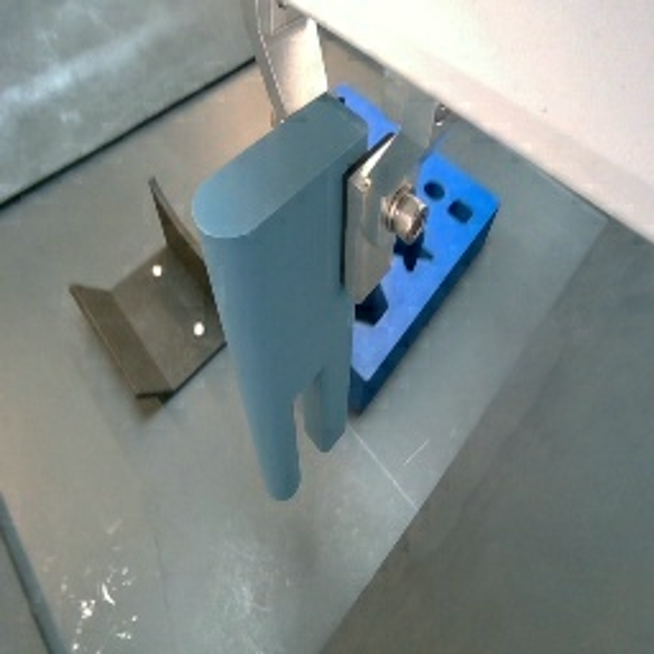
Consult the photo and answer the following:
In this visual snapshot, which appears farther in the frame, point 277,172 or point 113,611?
point 113,611

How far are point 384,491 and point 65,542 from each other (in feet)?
0.849

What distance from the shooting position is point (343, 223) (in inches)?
4.93

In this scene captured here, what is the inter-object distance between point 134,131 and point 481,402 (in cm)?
49.8

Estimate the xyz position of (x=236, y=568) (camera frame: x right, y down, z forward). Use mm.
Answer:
(-65, 141, 309)

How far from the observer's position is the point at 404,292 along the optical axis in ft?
1.203

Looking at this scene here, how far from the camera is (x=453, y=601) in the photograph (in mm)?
252

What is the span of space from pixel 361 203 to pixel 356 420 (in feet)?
0.886

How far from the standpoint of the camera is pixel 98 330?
1.155ft

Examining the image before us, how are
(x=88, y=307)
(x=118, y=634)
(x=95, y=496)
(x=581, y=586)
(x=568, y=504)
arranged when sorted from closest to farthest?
(x=581, y=586)
(x=568, y=504)
(x=118, y=634)
(x=95, y=496)
(x=88, y=307)

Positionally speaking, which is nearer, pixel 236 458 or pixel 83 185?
pixel 236 458

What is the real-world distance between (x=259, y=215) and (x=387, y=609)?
0.821 ft

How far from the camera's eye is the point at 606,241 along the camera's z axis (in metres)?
0.455

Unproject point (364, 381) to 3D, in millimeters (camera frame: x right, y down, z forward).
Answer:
(37, 34, 330)

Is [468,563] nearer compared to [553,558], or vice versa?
[553,558]

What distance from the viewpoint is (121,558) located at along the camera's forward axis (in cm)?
30.9

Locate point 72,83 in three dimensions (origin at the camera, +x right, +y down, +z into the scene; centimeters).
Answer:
(-30.4, -22.6, 48.7)

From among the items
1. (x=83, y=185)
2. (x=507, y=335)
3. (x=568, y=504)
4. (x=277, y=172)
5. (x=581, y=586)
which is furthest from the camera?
(x=83, y=185)

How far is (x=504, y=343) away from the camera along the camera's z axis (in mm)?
407

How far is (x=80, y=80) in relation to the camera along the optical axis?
0.490 meters

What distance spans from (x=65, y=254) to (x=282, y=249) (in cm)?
42.4

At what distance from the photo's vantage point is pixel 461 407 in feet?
1.229

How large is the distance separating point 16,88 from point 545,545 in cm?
62.0
